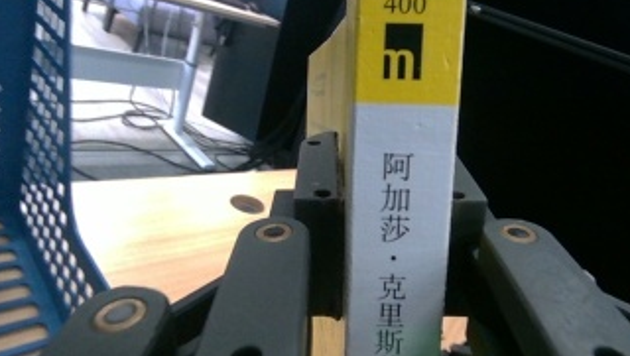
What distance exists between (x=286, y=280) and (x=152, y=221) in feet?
1.542

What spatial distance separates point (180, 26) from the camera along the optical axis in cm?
235.0

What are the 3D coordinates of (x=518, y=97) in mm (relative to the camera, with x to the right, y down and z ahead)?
(608, -241, 1230)

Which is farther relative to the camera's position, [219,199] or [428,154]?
[219,199]

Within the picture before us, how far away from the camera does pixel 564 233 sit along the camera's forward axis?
3.867 ft

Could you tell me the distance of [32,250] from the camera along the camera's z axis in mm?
393

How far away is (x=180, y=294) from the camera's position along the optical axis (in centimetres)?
41.1

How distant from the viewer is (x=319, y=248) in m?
0.086

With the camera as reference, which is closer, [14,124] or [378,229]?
[378,229]

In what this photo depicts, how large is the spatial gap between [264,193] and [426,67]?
583 millimetres

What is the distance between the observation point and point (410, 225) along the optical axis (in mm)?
72

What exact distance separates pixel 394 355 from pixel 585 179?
4.206ft

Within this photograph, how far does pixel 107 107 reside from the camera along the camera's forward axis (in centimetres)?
223.3

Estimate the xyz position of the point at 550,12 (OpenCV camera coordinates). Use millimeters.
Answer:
(663, -466, 1150)

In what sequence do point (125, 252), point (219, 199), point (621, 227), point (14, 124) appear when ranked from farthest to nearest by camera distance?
1. point (621, 227)
2. point (219, 199)
3. point (125, 252)
4. point (14, 124)

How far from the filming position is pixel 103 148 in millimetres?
1878

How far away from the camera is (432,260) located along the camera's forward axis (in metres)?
0.073

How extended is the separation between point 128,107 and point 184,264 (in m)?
2.080

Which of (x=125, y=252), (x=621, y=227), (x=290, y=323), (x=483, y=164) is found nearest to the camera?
(x=290, y=323)

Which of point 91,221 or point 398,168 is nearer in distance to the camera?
point 398,168

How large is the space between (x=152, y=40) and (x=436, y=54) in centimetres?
262.6

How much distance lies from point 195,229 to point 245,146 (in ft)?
5.872

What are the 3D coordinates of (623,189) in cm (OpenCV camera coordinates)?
(81.1, 3.1, 106.3)
